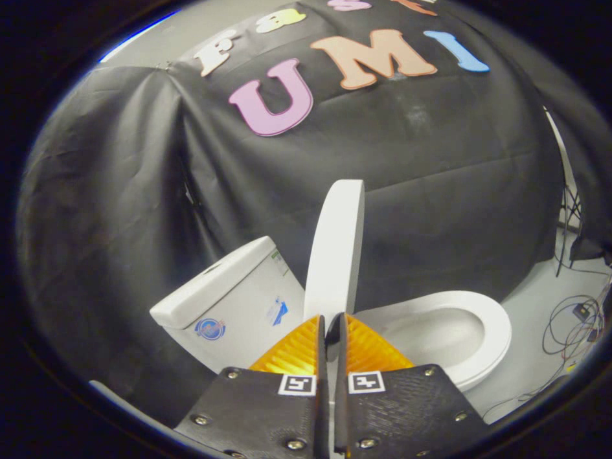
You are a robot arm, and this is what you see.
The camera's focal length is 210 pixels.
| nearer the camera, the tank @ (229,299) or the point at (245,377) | The point at (245,377). |
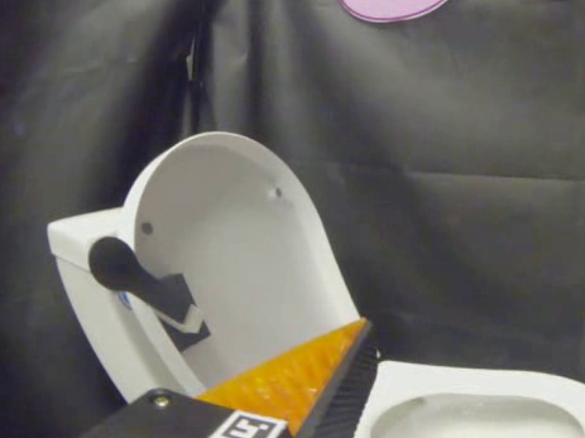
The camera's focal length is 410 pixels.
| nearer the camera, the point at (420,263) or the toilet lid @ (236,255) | The toilet lid @ (236,255). |
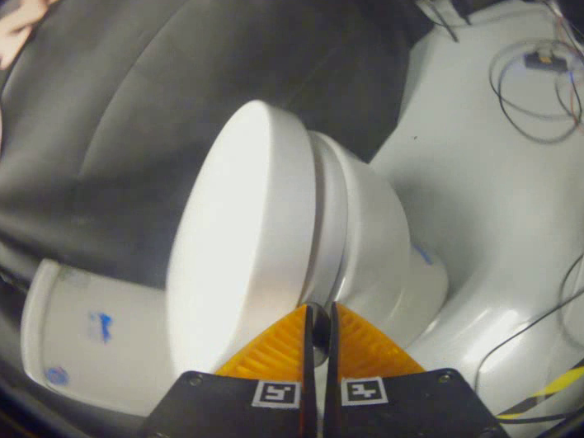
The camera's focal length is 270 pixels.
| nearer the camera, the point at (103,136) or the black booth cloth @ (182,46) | The black booth cloth @ (182,46). |
